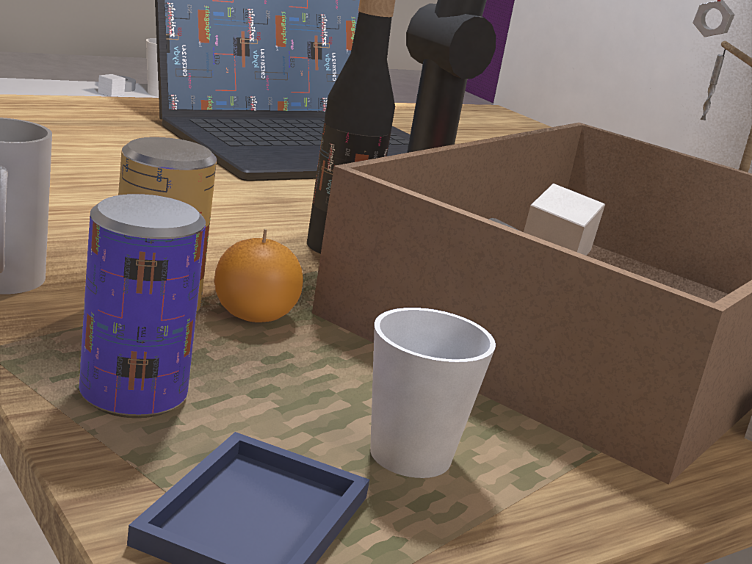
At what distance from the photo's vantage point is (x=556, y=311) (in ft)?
2.204

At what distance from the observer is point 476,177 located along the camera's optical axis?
0.921 metres

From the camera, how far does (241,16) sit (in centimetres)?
129.4

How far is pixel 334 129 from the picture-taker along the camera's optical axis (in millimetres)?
892

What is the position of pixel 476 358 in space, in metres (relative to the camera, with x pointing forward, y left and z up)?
(0.578, -0.057, -0.043)

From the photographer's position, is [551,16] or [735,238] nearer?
[735,238]

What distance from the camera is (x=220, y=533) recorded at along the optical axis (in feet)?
1.715

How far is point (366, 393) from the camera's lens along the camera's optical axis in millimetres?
696

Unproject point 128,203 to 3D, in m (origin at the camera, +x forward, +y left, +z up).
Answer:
(0.605, 0.146, 0.046)

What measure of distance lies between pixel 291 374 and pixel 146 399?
0.398ft

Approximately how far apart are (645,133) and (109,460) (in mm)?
1097

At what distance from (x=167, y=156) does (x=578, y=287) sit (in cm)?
29.0

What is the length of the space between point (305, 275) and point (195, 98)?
48.0cm

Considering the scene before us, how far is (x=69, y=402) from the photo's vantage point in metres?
0.623

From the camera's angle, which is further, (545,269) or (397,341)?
(545,269)

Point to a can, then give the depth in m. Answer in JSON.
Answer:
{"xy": [140, 304], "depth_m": 0.586}

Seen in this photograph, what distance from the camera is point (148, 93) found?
2136 millimetres
